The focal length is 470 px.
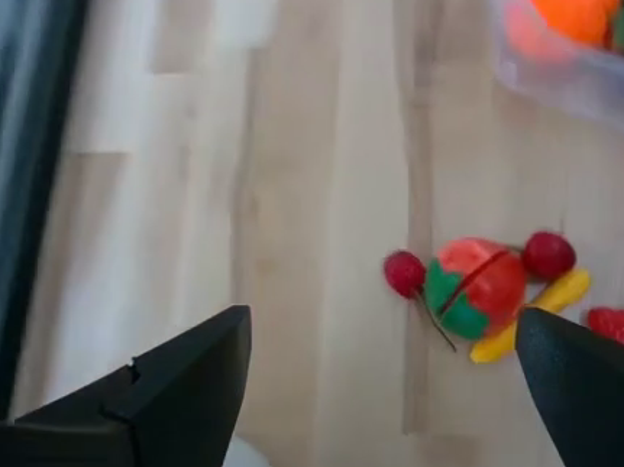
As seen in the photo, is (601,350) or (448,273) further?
(448,273)

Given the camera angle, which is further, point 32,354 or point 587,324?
point 32,354

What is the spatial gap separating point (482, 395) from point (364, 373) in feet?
0.192

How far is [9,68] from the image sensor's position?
13.00 inches

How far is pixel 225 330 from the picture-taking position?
0.090 m

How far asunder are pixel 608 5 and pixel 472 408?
0.201 metres

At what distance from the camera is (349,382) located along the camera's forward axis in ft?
0.776

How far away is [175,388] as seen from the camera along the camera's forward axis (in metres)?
0.070

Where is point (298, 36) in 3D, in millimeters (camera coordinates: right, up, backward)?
(-8, 122, -294)

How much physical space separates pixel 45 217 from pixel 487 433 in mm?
290

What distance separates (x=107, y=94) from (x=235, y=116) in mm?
96

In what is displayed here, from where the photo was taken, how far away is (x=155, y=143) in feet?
0.995

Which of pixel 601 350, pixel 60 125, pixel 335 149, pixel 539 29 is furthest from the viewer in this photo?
pixel 60 125

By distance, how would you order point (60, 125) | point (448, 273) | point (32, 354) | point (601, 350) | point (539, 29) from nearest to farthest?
1. point (601, 350)
2. point (448, 273)
3. point (539, 29)
4. point (32, 354)
5. point (60, 125)

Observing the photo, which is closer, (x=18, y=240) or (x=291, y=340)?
(x=291, y=340)

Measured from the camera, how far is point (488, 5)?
0.868 feet

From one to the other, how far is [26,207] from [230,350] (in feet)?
0.881

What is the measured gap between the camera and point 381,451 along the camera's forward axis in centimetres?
22.5

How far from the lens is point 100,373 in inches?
10.85

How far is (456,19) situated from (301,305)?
0.610 ft

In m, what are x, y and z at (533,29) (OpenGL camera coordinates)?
(0.107, 0.099, -0.220)

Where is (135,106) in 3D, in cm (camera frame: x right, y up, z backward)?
(-11.4, 8.3, -31.4)

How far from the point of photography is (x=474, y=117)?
250 millimetres
